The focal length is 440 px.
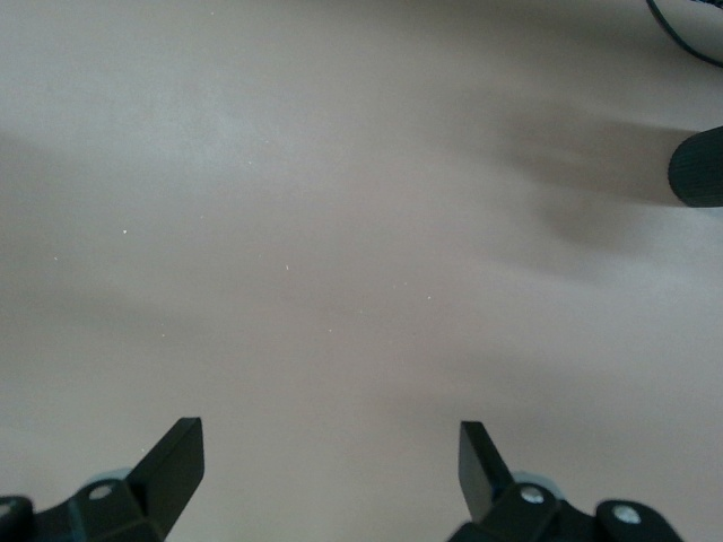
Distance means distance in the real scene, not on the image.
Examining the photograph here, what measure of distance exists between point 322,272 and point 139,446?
1.178 ft

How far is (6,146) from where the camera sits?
0.56 m

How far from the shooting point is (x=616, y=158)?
55.8 cm

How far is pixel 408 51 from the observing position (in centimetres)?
54.7

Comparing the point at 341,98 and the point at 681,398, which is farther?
the point at 681,398

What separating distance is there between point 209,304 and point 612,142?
1.859ft

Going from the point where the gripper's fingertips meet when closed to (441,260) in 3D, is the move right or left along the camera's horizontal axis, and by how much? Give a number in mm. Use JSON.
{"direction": "right", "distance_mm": 111}

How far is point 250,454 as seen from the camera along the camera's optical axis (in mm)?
609

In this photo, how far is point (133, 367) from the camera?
596 millimetres

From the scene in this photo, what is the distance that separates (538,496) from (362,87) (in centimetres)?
53.5

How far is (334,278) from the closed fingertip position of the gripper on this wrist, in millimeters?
419

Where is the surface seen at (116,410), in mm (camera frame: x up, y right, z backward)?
(-192, -345, -604)

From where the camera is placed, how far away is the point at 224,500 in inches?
24.29

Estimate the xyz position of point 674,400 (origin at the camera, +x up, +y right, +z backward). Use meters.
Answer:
(-0.174, 0.425, -0.592)

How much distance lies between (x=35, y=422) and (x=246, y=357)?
31.7 cm

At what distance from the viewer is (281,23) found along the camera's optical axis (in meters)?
0.54

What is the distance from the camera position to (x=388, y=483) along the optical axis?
61.1cm

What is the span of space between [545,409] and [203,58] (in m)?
0.65

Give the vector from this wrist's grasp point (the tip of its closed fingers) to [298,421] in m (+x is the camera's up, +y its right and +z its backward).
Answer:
(-0.146, -0.080, -0.438)

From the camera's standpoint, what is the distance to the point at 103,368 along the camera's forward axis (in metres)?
0.60

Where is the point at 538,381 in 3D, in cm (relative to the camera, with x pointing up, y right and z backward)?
(-14.7, 23.6, -59.1)

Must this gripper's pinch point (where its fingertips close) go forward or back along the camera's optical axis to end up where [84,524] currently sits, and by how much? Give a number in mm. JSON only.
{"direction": "back", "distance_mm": 68}

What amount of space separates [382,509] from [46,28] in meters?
0.78

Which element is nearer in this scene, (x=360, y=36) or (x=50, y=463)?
(x=360, y=36)
